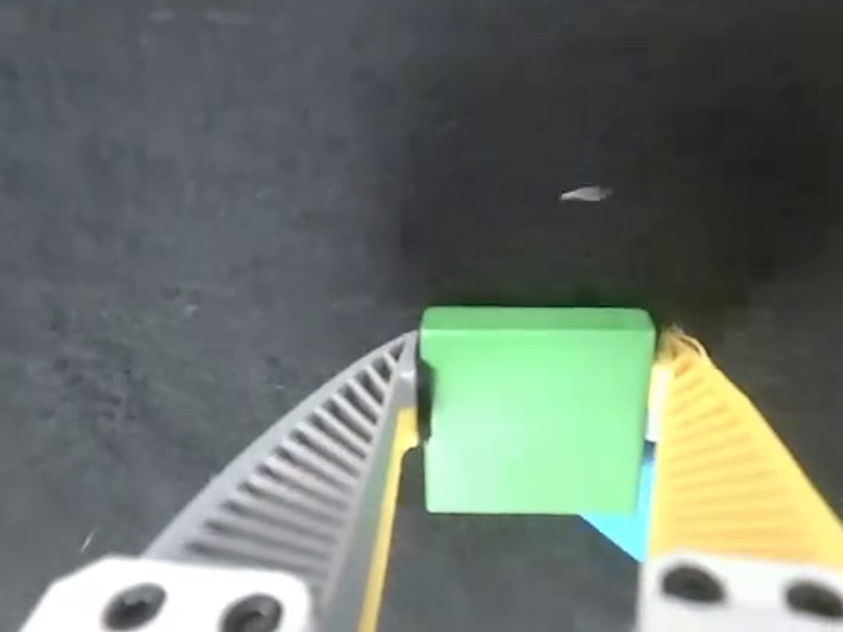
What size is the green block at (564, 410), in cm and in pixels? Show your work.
Real size: about 3.4 cm
Endpoints: (431, 410), (645, 410)
Size in the image = 645 - 431 = 214 px
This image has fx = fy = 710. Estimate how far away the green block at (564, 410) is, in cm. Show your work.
Distance from the camera = focal length * real size / size in the image = 710 * 3.4 / 214 = 11.3 cm
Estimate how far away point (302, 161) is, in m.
0.11
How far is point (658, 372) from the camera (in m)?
0.12
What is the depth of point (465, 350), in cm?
11.0
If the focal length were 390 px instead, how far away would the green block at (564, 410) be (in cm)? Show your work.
Distance from the camera = focal length * real size / size in the image = 390 * 3.4 / 214 = 6.2 cm
